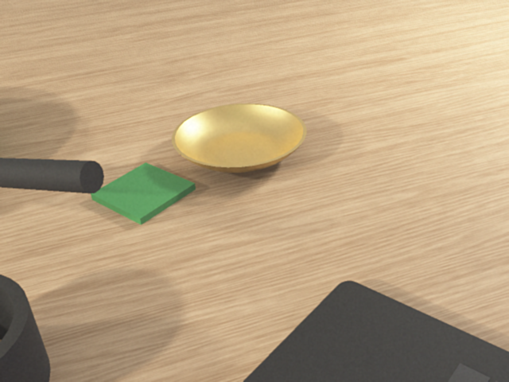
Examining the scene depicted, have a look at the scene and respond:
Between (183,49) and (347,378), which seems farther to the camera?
(183,49)

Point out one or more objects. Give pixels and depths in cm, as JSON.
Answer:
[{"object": "bowl", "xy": [238, 137], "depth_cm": 55.9}]

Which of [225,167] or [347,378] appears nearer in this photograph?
[347,378]

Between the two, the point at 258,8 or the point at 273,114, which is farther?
the point at 258,8

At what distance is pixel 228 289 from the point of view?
1.292 ft

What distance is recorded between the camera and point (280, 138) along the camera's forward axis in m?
0.549

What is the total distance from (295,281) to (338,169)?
14.3 centimetres

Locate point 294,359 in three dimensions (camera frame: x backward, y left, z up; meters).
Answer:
(-0.327, -0.022, -0.091)

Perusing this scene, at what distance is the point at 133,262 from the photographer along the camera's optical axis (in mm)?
423

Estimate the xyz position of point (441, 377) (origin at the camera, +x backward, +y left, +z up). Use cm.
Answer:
(-31.2, -9.6, -9.6)

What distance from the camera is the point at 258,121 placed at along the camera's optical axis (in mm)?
570

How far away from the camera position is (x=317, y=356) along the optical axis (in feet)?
1.076

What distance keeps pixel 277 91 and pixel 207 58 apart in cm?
13.6

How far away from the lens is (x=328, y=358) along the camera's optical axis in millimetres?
326

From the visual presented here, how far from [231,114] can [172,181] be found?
0.367 feet

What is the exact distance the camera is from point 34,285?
40.8 centimetres

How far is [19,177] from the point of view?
416 millimetres

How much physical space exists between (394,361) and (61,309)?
0.209m
